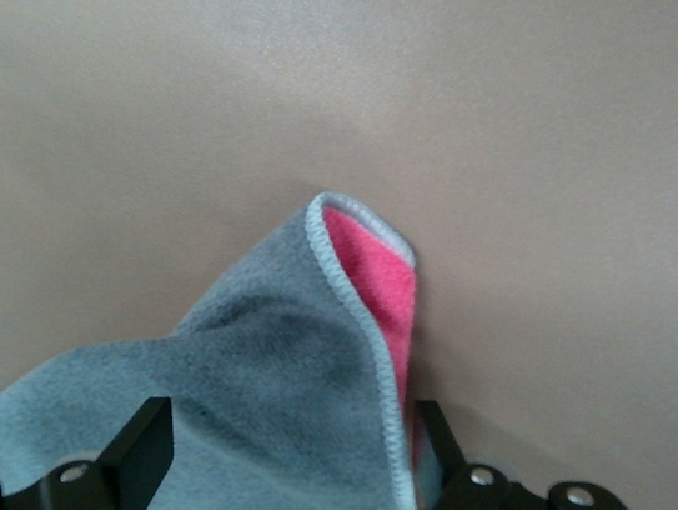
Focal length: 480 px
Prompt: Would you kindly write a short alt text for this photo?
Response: A blue-grey cloth with a pink underside rests on a plain beige surface near two black gripper fingers.

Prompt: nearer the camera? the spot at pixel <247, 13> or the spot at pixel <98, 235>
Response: the spot at pixel <247, 13>

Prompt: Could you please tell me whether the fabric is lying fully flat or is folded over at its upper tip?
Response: Folded over at the tip

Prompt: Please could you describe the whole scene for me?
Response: A soft blue-grey cloth with a light blue stitched edge lies across the lower part of the view, with a bright pink side showing where it folds. Two black gripper fingers with silver screws reach in from the bottom corners. The surface behind is plain, smooth and beige.

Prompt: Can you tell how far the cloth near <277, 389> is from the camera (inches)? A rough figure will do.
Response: 6 inches

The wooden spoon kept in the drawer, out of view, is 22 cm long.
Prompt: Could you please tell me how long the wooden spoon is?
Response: 22 cm

